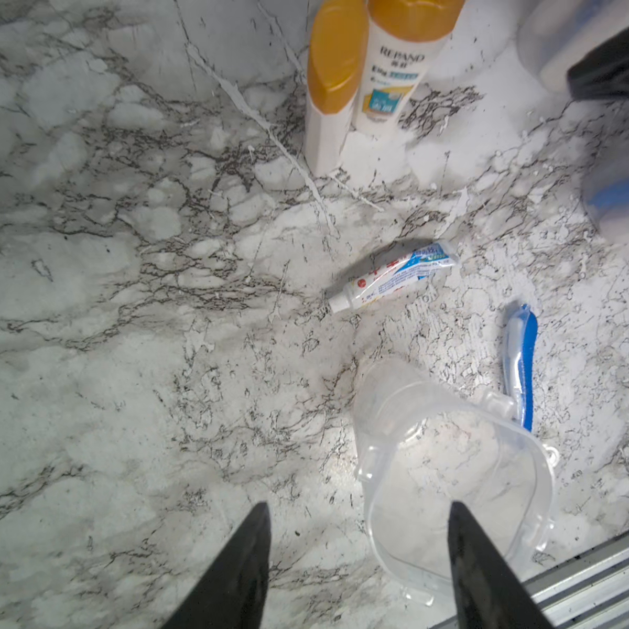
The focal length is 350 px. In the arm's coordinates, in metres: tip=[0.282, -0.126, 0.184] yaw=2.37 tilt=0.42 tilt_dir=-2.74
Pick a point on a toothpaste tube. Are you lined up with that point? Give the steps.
Toothpaste tube: pixel (422, 263)
Spot straight below the gripper: (312, 372)
Gap right in the image: about 0.080 m
Gap up in the image: about 0.076 m
Image right, in the arm's axes = (cos(yaw), sin(yaw)) = (cos(2.37), sin(2.37)) = (-0.717, 0.697)
Image up, in the arm's axes = (-sin(yaw), cos(yaw)) = (-0.697, -0.717)
Move = gap right * image right + gap up * image up = 0.080 * (-0.717, 0.697) + 0.076 * (-0.697, -0.717) = (-0.110, 0.001) m
Goal = tip + move = (0.282, -0.126) + (-0.110, 0.001) = (0.172, -0.125) m
Length of the move = sqrt((-0.110)^2 + 0.001^2) = 0.110 m
Lined up (within 0.02 m)? 0.110 >= 0.02, so no
